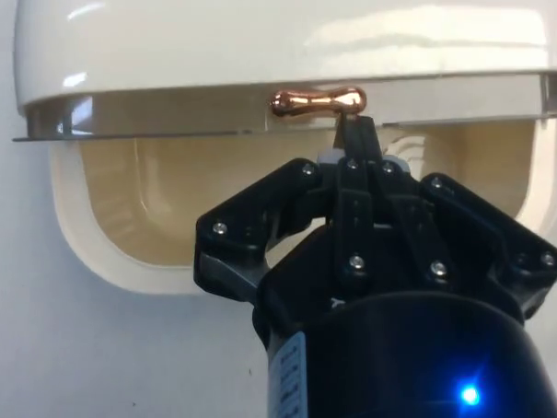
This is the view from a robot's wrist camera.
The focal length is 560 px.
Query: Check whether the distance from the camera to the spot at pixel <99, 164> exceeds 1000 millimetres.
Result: no
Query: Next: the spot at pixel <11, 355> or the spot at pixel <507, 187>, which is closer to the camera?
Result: the spot at pixel <507, 187>
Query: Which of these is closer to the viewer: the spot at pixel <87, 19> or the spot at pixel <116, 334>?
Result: the spot at pixel <87, 19>
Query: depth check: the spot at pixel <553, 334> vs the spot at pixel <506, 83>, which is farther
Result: the spot at pixel <553, 334>
